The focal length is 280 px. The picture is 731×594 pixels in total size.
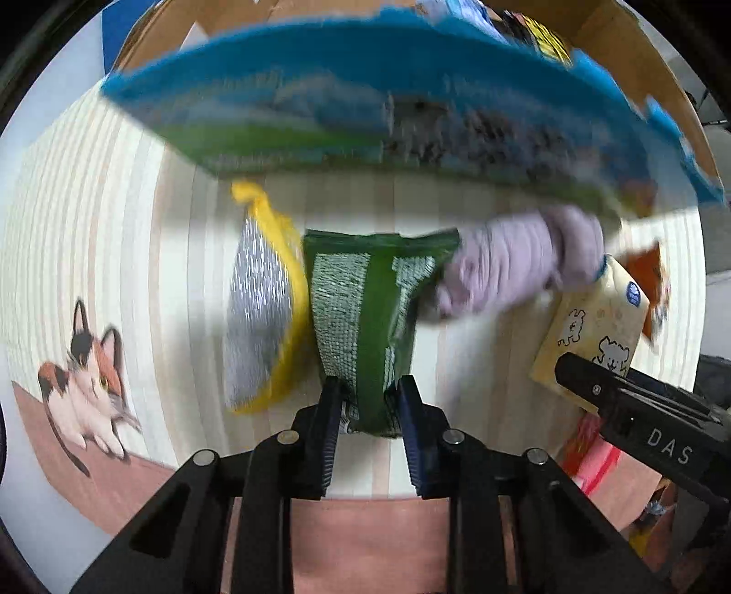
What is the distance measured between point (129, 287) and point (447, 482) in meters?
0.301

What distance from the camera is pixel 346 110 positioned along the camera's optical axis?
12.6cm

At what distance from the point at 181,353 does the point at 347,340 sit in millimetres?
184

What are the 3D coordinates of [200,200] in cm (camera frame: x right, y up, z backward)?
(-14.6, 9.2, -20.3)

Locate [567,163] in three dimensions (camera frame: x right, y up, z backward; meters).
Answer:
(0.143, 0.103, -0.145)

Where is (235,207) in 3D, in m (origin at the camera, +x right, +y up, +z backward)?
(-0.110, 0.082, -0.206)

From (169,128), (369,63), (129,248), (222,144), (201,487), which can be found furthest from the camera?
(129,248)

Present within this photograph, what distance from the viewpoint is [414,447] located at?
3.18 inches

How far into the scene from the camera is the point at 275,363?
0.450 feet

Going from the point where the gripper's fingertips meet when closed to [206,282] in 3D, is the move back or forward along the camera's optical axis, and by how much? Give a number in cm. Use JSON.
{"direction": "forward", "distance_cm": 7.8}

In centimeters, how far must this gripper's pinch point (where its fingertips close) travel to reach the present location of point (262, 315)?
6.0

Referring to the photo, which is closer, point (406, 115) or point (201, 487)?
point (201, 487)

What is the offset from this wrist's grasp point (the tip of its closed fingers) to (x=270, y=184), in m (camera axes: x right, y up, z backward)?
(-0.080, 0.134, -0.076)

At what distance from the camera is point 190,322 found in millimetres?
210

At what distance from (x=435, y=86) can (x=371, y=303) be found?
0.108 m

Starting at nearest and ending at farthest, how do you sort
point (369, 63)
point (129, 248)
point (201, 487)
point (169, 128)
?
point (201, 487) → point (369, 63) → point (169, 128) → point (129, 248)

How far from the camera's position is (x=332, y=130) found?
149mm

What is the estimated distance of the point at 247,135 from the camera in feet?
0.474

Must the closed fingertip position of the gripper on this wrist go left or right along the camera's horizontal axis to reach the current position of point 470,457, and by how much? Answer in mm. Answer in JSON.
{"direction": "right", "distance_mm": 29}

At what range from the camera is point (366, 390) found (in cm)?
12.0

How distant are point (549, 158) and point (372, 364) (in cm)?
18.0

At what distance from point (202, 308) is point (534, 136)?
0.275m

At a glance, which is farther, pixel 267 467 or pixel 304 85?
pixel 304 85

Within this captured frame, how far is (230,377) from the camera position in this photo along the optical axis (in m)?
0.139

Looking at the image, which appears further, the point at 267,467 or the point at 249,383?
the point at 249,383

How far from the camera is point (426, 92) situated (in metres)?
0.107

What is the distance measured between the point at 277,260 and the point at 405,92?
0.104 m
